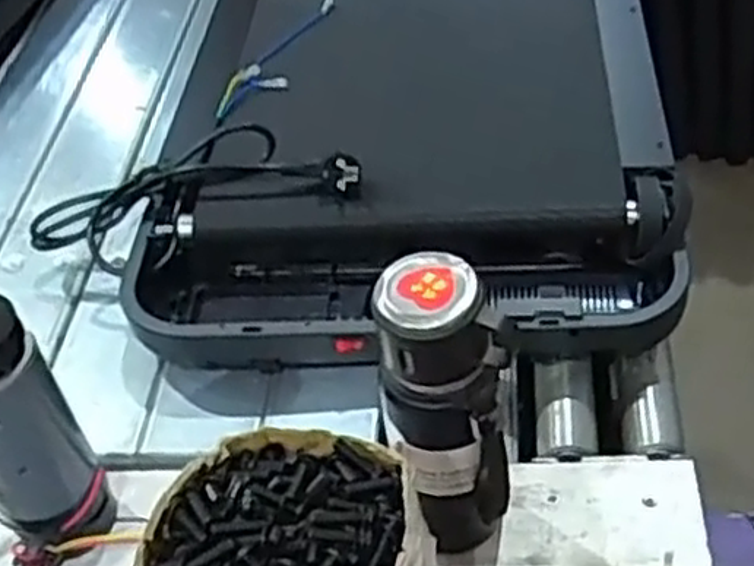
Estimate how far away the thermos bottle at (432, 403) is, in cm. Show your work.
Endpoints: (428, 251), (462, 554)
Physical size ~ 20.2 cm
Apparent size = sqrt((462 - 428)**2 + (554 - 251)**2) = 305 px
Focal length ~ 1000 px
Distance = focal length * physical size / apparent size = 1000 * 20.2 / 305 = 66.2 cm
